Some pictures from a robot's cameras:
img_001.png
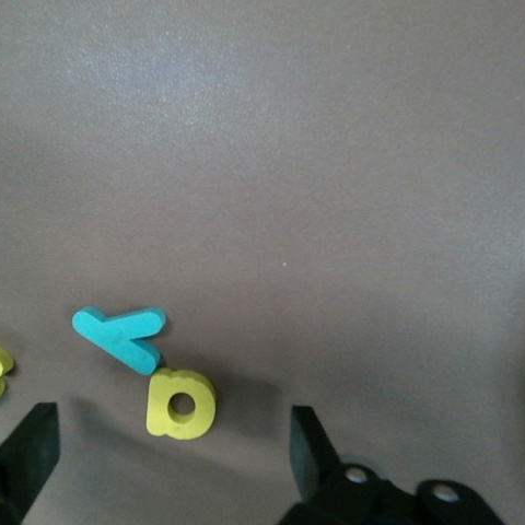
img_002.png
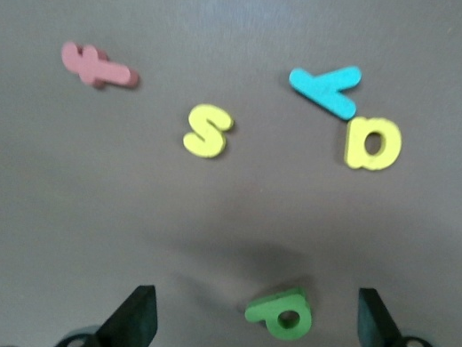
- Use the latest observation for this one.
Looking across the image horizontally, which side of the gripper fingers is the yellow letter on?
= right
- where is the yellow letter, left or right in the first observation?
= left
